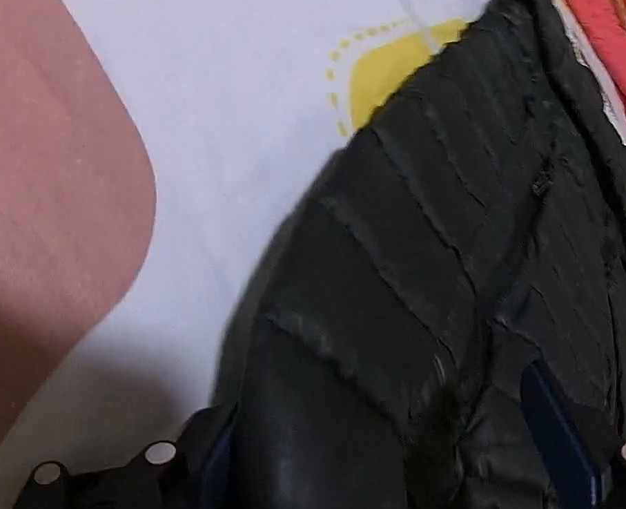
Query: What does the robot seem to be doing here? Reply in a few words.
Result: Handling or folding a garment.
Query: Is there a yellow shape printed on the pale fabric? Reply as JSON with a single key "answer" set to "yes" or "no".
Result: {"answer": "yes"}
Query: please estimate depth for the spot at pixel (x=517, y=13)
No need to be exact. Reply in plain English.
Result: It's 25 cm away.
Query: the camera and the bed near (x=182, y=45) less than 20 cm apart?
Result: Yes.
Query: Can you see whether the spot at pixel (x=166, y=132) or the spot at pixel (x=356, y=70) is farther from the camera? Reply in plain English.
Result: That would be the spot at pixel (x=356, y=70).
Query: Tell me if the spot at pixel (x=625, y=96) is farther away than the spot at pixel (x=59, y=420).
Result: Yes.
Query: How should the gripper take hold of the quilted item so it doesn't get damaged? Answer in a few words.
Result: Gently pinch the fabric, avoiding snags.
